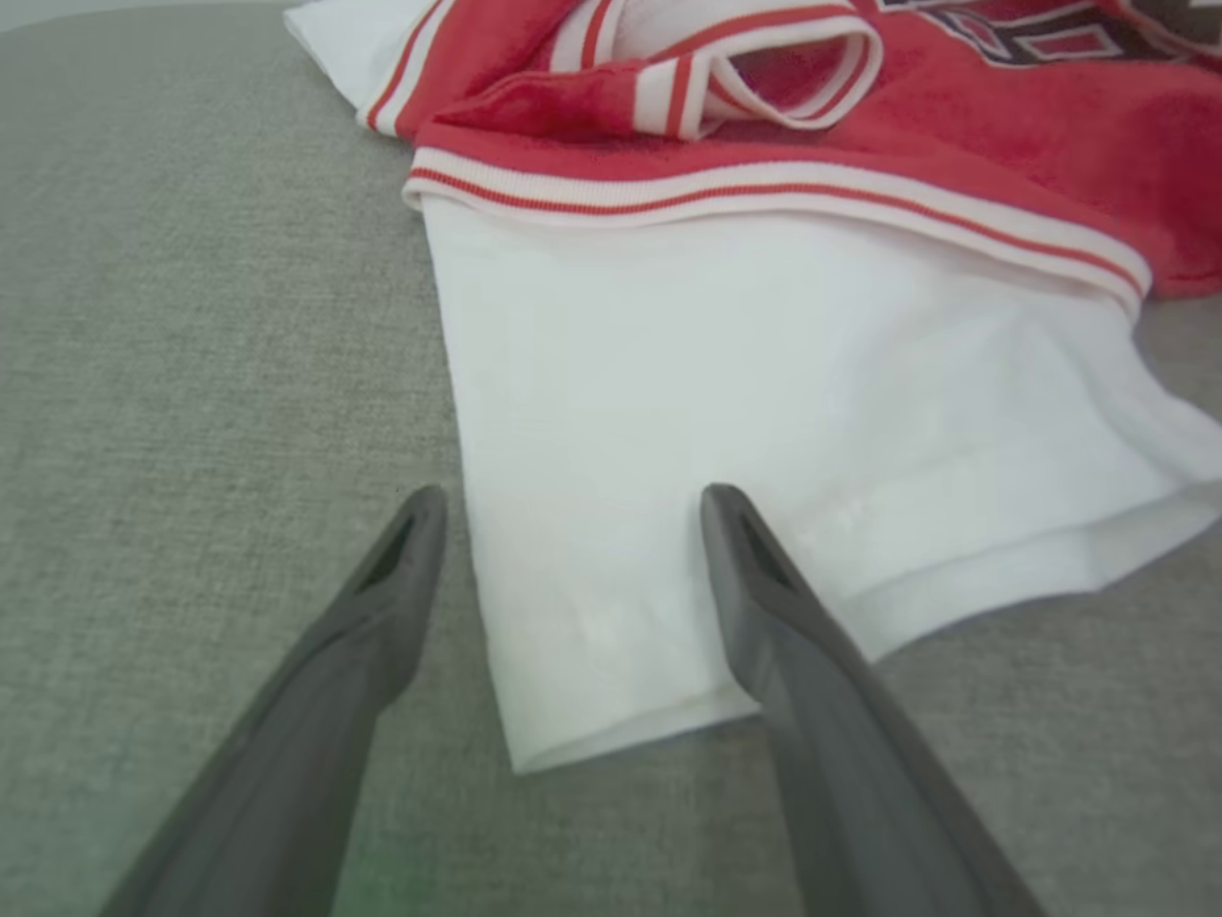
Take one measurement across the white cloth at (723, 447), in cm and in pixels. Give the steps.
Real size ≈ 12.2 cm
Endpoints: (464, 485), (1158, 384)
Size in the image = √((1158 - 464)² + (485 - 384)²) = 701 px
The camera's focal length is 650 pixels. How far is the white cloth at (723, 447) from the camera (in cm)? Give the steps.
Depth = focal length · real size / size in the image = 650 · 12.2 / 701 = 11.3 cm
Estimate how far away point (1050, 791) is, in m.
0.083
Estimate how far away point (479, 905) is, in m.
0.077
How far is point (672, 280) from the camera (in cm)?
12.7
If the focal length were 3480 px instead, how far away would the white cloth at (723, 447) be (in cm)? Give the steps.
Depth = focal length · real size / size in the image = 3480 · 12.2 / 701 = 60.6 cm
